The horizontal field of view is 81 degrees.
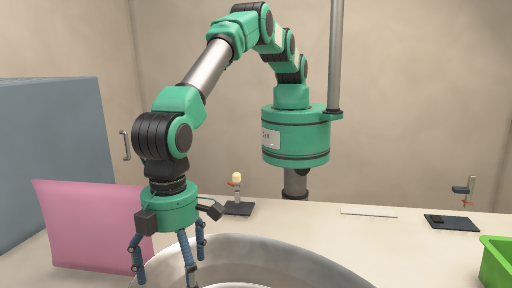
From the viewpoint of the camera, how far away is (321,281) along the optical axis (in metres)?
0.766

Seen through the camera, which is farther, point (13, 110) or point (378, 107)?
point (378, 107)

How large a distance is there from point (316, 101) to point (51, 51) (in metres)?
1.987

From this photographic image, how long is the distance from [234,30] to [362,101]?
2.084m

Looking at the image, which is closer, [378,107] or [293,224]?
[293,224]

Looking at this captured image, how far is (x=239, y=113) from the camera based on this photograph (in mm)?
2777

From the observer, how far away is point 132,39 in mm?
2775

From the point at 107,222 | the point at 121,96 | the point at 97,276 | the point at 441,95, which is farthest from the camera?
the point at 121,96

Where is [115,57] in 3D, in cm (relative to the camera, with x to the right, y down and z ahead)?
(-120.1, -73.9, 255.1)

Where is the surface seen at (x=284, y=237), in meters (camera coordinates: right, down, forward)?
(0.104, 0.341, 1.087)

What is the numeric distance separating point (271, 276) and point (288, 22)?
2153 mm

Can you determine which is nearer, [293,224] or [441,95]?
[293,224]

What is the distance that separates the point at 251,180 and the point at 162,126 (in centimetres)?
250.4

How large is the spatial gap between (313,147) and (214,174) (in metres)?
1.812

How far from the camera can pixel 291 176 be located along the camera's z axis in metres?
1.501

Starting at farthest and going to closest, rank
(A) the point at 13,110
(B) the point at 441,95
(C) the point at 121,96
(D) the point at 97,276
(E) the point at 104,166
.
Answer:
(C) the point at 121,96, (B) the point at 441,95, (E) the point at 104,166, (A) the point at 13,110, (D) the point at 97,276

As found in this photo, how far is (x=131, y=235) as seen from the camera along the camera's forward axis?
2.719 feet

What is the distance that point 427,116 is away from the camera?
2462 mm

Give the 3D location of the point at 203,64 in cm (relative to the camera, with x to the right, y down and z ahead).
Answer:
(-10.7, -16.1, 60.6)

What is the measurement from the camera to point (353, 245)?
103.0 centimetres

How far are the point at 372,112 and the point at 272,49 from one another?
5.958 ft

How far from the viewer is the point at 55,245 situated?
90.2cm

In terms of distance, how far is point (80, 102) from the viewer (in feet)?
4.442
